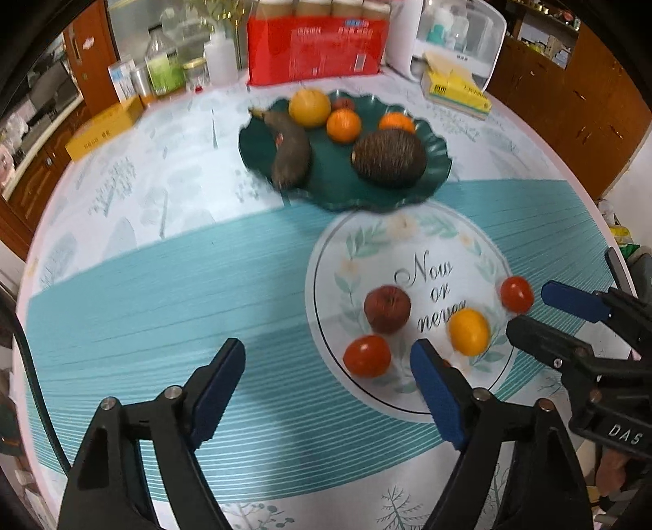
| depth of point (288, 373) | 16.0 centimetres. |
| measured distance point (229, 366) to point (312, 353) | 8.1 centimetres. |
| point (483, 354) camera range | 16.9 centimetres. |
